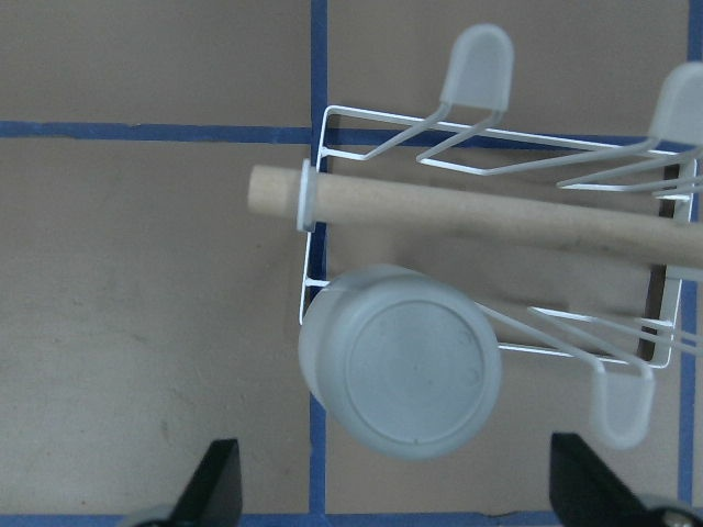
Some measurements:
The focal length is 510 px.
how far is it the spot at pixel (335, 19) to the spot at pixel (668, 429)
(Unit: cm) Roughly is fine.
33 cm.
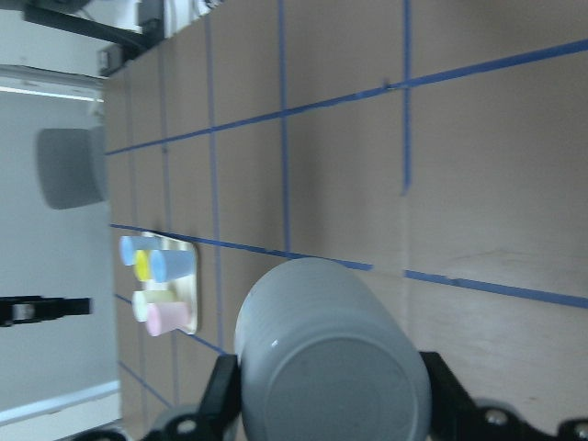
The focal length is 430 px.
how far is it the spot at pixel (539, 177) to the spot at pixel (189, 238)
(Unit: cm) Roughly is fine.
83 cm.
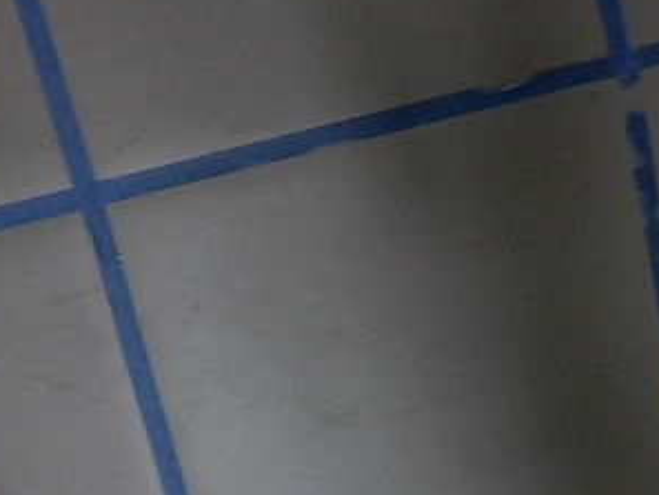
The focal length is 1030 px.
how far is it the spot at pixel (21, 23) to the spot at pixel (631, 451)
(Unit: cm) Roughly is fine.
33 cm.
